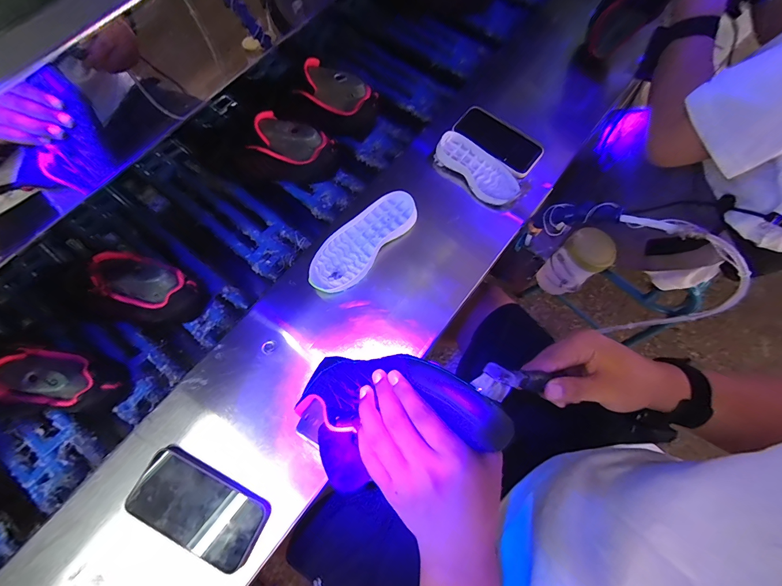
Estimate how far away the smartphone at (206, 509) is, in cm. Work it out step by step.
Edges: (140, 477), (253, 546)
Physical span across the line of sight ≈ 16.2 cm
Span in the image = √((253 - 140)² + (546 - 477)²) = 132 px
Focal length ≈ 350 px
Distance from the camera = focal length · physical span / span in the image = 350 · 16.2 / 132 = 43.0 cm
